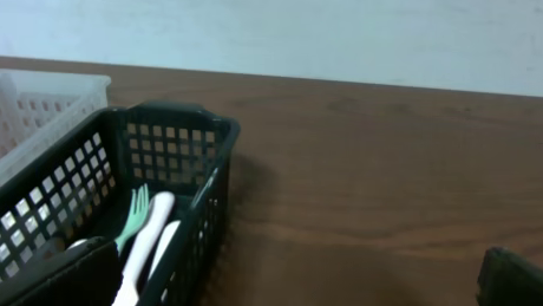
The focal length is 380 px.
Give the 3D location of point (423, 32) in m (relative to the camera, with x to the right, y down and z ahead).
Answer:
(0.222, -0.176, 0.536)

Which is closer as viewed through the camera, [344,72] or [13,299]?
[13,299]

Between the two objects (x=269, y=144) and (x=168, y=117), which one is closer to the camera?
(x=168, y=117)

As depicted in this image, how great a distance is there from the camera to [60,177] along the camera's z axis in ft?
0.990

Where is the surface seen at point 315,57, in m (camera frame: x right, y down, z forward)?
(0.069, -0.148, 0.585)

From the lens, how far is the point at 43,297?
0.074 meters

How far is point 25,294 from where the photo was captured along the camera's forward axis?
0.072m

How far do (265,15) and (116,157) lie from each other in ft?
1.032

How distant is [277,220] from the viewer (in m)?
0.350

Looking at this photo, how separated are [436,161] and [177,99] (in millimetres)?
353

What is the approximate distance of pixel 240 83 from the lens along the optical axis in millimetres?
600

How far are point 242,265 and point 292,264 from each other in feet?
0.129

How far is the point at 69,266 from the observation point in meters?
0.084

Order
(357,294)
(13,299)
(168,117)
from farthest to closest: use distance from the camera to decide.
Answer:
(168,117) > (357,294) > (13,299)

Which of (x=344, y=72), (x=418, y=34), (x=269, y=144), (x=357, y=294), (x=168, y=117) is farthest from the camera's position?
(x=344, y=72)

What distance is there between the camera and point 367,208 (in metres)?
0.363

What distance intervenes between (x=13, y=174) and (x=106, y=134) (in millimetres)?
84

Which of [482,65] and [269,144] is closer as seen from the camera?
[269,144]

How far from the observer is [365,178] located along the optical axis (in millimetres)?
399

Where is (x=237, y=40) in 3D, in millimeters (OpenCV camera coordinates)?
(-51, -174, 589)

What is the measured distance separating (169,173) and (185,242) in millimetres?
146

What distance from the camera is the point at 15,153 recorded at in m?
0.273

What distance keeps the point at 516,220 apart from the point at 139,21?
22.34 inches
